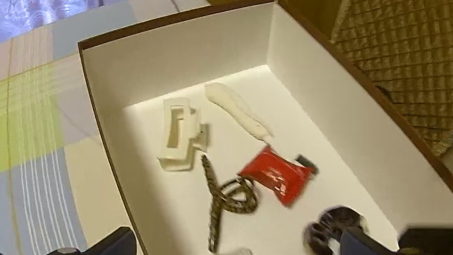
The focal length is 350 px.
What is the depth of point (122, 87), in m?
0.40
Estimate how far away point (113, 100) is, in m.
0.41
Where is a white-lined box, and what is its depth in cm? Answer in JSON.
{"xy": [175, 26], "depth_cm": 37.3}
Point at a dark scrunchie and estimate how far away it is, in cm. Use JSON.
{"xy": [328, 231], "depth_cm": 31.7}
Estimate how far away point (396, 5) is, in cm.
68.7
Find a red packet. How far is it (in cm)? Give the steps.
Position in the image: (277, 176)
Edges: (255, 156), (304, 189)
Size in pixels = √((304 - 255)² + (189 - 156)²) = 59 px
True size ≈ 6.3 cm
Distance = focal length × true size / size in pixels = 350 × 6.3 / 59 = 37.4 cm
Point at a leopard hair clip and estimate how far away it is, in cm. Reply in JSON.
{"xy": [222, 205], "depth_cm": 35.9}
